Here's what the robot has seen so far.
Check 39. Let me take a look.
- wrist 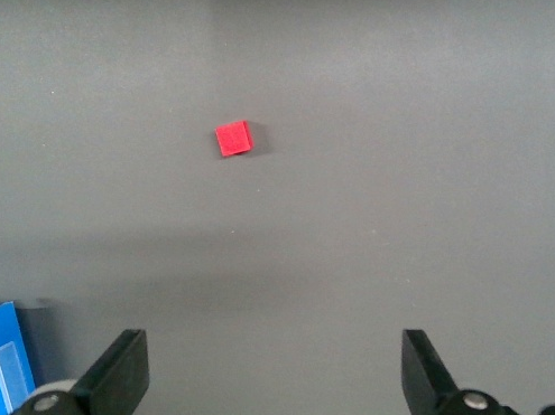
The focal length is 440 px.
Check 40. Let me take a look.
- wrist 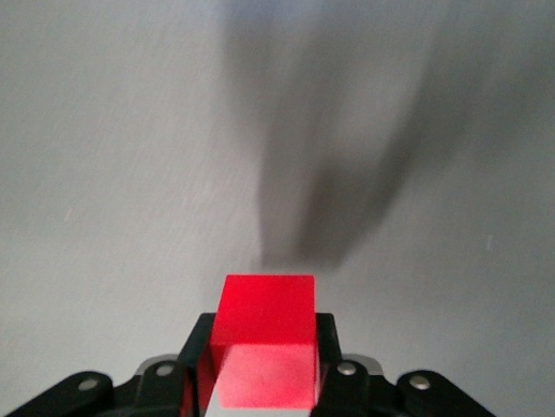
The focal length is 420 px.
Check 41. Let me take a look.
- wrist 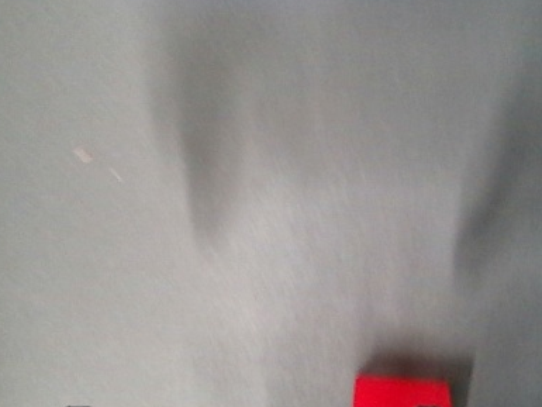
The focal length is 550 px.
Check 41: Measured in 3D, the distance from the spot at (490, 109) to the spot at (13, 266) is 17.6 cm.
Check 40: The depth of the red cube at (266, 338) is 13.1 cm.
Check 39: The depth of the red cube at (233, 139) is 55.0 cm.
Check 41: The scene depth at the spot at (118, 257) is 19.6 cm.
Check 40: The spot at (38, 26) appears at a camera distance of 14.6 cm.
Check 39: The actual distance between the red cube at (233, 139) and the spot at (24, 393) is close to 45.1 cm.
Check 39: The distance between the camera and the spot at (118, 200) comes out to 58.9 cm.
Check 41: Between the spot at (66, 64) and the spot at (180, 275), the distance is 7.9 cm.
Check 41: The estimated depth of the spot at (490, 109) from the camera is 15.3 cm.
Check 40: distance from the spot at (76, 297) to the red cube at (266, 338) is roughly 13.2 cm
